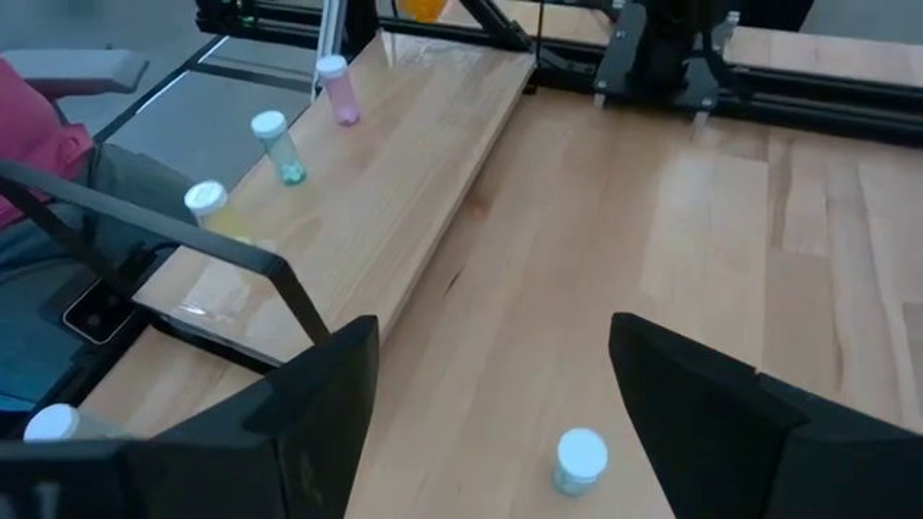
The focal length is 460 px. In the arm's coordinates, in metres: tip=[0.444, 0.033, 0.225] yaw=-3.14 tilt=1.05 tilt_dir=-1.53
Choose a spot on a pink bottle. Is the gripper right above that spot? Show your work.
Pink bottle: at (332, 64)
Going straight down, the gripper lands: below the picture
Offset right in the picture ≈ -0.137 m
Offset up in the picture ≈ 0.345 m
Picture right, in the arm's axes = (cos(yaw), sin(yaw)) = (cos(-3.14), sin(-3.14)) = (-1.000, -0.002)
Picture up, in the arm's axes = (-sin(yaw), cos(yaw)) = (0.002, -1.000)
Move = offset right * picture right + offset up * picture up = -0.137 * (-1.000, -0.002) + 0.345 * (0.002, -1.000) = (0.138, -0.345) m
New position = tip + move = (0.444, 0.033) + (0.138, -0.345) = (0.582, -0.312) m
Distance to move = sqrt(0.138^2 + (-0.345)^2) = 0.372 m
Lined up (within 0.02 m)? 0.372 >= 0.02, so no
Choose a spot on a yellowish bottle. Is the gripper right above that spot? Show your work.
Yellowish bottle: at (219, 218)
Going straight down, the gripper lands: below the picture
Offset right in the picture ≈ -0.199 m
Offset up in the picture ≈ 0.180 m
Picture right, in the arm's axes = (cos(yaw), sin(yaw)) = (cos(-3.14), sin(-3.14)) = (-1.000, -0.002)
Picture up, in the arm's axes = (-sin(yaw), cos(yaw)) = (0.002, -1.000)
Move = offset right * picture right + offset up * picture up = -0.199 * (-1.000, -0.002) + 0.180 * (0.002, -1.000) = (0.199, -0.180) m
New position = tip + move = (0.444, 0.033) + (0.199, -0.180) = (0.643, -0.147) m
Distance to move = sqrt(0.199^2 + (-0.180)^2) = 0.268 m
Lined up (within 0.02 m)? 0.268 >= 0.02, so no
